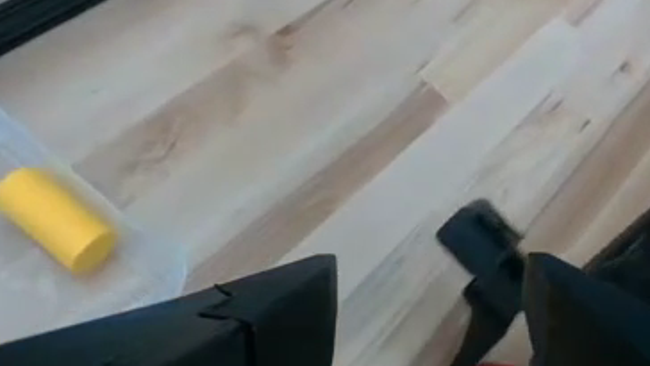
1. is the yellow cylinder at pixel [56, 218] more right than the gripper fingers
True or false?
False.
2. How far must the jaws travel forward to reach the level of the yellow cylinder at pixel [56, 218] in centimeters? No need to be exact.
19 cm.
